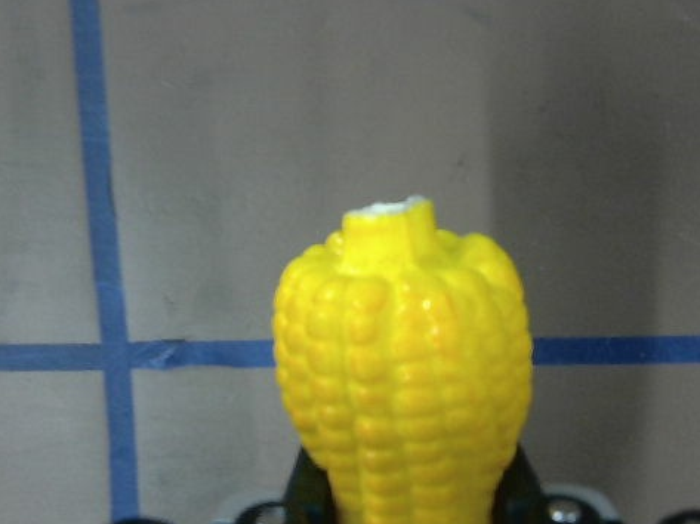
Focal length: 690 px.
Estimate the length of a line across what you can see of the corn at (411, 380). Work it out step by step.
True size ≈ 4.8 cm
Edge pixels: (278, 380), (530, 380)
Size in the image = 530 - 278 = 252 px
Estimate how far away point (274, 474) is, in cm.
24.9
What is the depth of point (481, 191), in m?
0.232
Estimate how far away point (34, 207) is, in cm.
23.8
